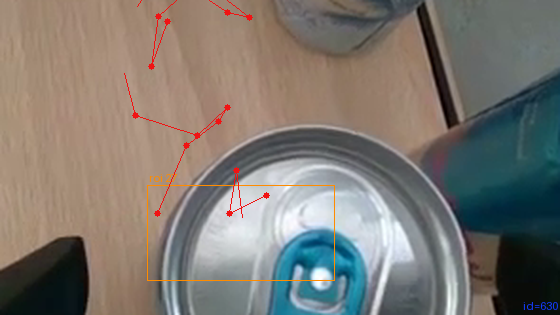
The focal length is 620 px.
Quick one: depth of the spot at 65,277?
Around 91 mm.
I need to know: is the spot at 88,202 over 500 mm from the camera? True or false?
False
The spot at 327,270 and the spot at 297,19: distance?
150 mm or so.
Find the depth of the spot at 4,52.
I'd estimate 231 mm.
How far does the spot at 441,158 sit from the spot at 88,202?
It comes to 131 mm.
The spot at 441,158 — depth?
Maybe 173 mm.
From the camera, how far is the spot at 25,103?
Maybe 231 mm.
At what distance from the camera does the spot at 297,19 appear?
I'd say 245 mm.
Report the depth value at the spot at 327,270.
Looks like 115 mm.
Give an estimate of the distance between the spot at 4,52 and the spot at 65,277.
roughly 170 mm
